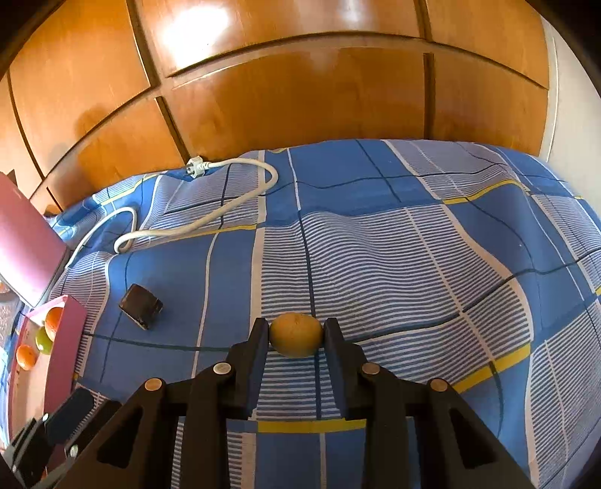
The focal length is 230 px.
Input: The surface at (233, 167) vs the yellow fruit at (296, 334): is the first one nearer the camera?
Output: Nope.
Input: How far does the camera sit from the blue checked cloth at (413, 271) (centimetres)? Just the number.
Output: 14.3
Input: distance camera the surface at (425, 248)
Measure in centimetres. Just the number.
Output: 15.3
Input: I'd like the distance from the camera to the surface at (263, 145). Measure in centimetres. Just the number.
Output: 30.6
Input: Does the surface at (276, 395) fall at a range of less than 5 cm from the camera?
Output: Nope.
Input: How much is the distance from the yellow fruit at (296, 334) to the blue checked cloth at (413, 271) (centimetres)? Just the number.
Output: 9.2
